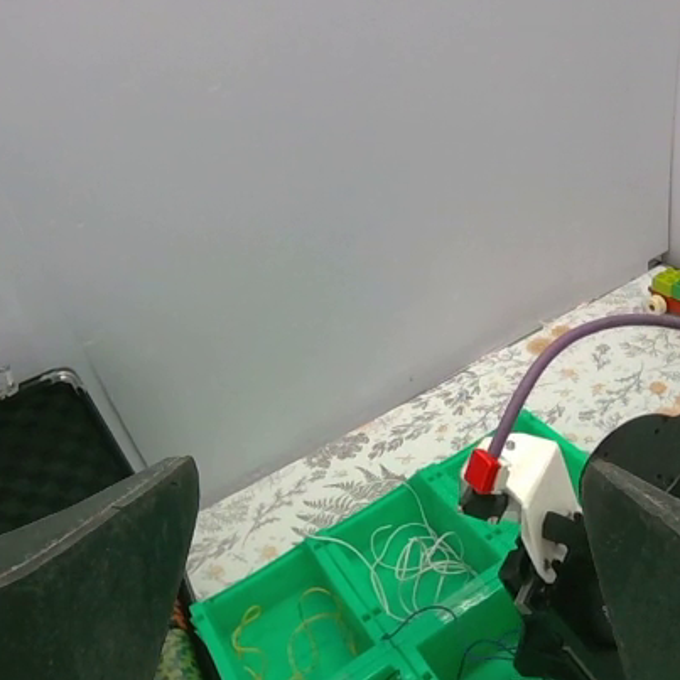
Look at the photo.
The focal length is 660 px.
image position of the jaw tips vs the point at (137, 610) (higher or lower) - Higher
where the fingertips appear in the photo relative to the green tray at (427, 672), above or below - Above
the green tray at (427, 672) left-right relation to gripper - Right
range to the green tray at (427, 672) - 47.0 cm
